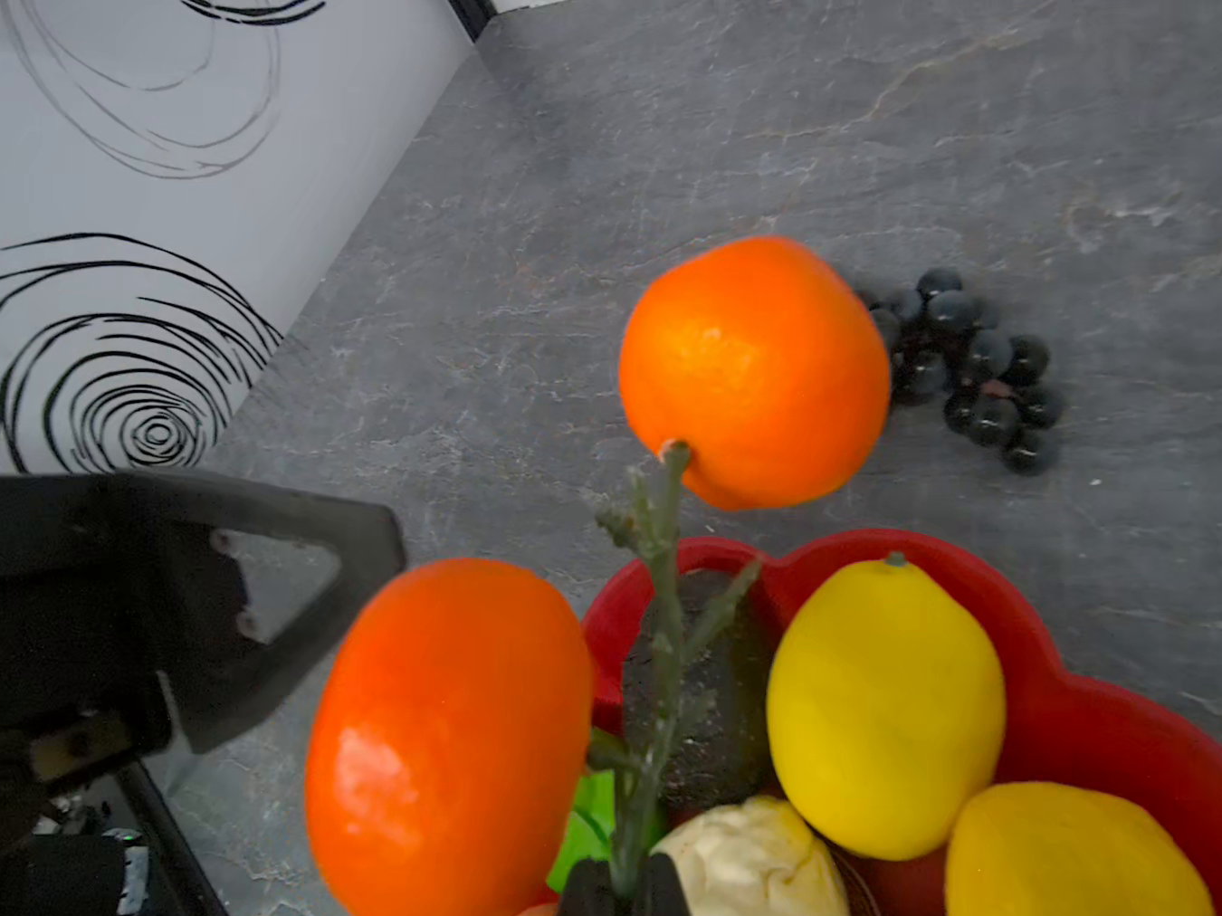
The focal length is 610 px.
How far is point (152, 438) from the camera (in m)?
0.582
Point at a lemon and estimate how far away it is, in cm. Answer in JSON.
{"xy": [887, 684], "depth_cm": 16.5}
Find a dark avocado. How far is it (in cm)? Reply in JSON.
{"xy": [719, 767], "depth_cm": 19.9}
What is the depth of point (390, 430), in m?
0.444
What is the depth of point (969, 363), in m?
0.234
